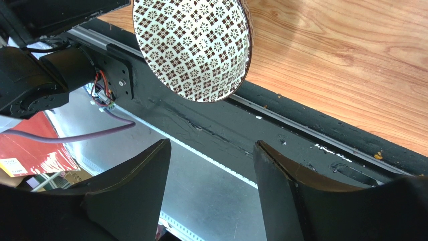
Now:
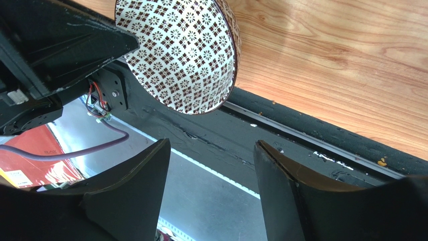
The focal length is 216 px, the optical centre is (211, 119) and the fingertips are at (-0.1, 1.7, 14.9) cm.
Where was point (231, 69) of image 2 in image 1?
[243, 61]
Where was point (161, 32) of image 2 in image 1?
[174, 22]
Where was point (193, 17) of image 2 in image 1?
[207, 9]
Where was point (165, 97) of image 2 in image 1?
[176, 85]
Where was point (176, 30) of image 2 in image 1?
[189, 21]
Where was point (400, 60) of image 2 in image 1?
[402, 59]
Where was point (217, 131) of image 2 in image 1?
[223, 122]
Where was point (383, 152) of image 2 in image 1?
[380, 146]
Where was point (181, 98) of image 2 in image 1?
[190, 86]
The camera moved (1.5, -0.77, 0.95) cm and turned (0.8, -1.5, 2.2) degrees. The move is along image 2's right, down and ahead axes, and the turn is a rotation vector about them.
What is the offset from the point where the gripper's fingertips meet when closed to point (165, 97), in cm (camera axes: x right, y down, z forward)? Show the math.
In image 1: (176, 85)
Lens distortion: small
With the camera's turn undone = (176, 85) rotated by (-0.8, 1.5, -2.2) degrees = (181, 89)
Disparity in x = 181 - 165 = 16 px
Pixels from centre = 181 - 211 = -30 px
Depth = (focal length * move right - pixels from centre * move ahead) / disparity = (216 * 1.5 - (-30) * 0.95) / 16 = (324 - (-28.5)) / 16 = 352.5 / 16 = 22.0 cm
Right of the camera = (x - centre x) * depth / focal length = (165 - 211) * 22.0 / 216 = -4.7 cm
Down from the camera = (y - centre y) * depth / focal length = (97 - 119) * 22.0 / 216 = -2.2 cm
From the fingertips = (right, down, depth) - fingertips = (-4.7, -2.2, 22.0) - (-0.1, 1.7, 14.9) = (-4.6, -3.9, 7.1) cm
Would closing now pinch that exact spot? no
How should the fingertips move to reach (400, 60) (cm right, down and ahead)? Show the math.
In image 1: (402, 59)
Lens distortion: small
With the camera's turn undone = (402, 59) rotated by (-0.8, 1.5, -2.2) degrees = (409, 53)
Disparity in x = 409 - 400 = 9 px, too small to triangulate
Estimated depth ≈ 15.0 cm
Right of the camera ≈ 13.3 cm
Down from the camera ≈ -4.1 cm
From the fingertips = (right, down, depth) - fingertips = (13.3, -4.1, 15.0) - (-0.1, 1.7, 14.9) = (13.4, -5.8, 0.1) cm
Would closing now pinch that exact spot? no
